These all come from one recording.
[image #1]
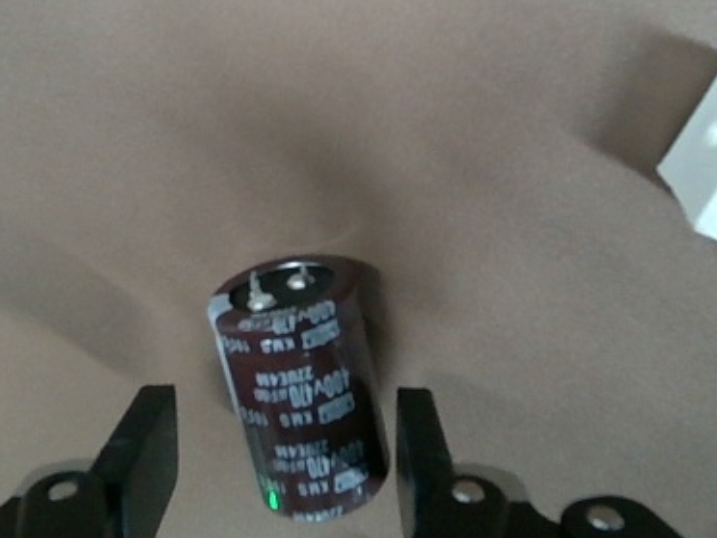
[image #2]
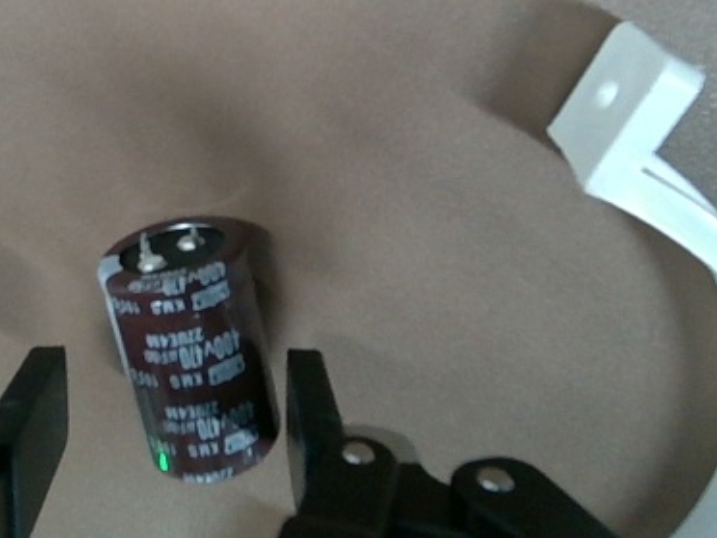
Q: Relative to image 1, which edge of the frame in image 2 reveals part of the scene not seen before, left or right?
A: Right
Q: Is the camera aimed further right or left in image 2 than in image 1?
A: Right
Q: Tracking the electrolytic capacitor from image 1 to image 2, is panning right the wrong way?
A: Yes
